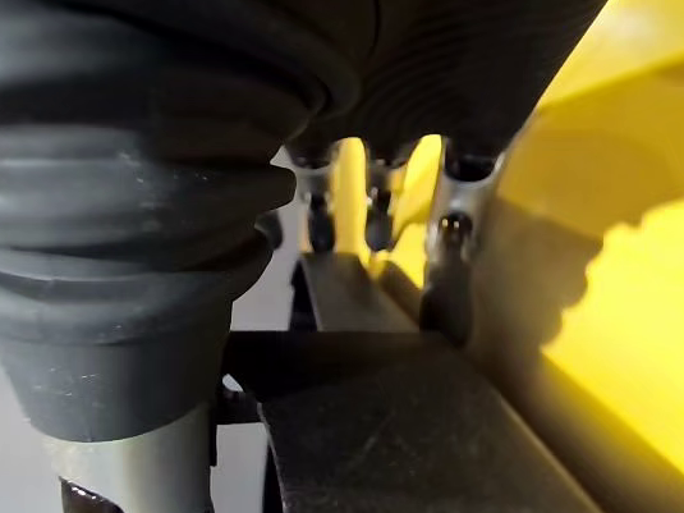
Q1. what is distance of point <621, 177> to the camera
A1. 0.088 m.

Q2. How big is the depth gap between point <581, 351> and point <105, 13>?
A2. 0.054 m.

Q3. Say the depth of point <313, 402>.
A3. 0.076 m.

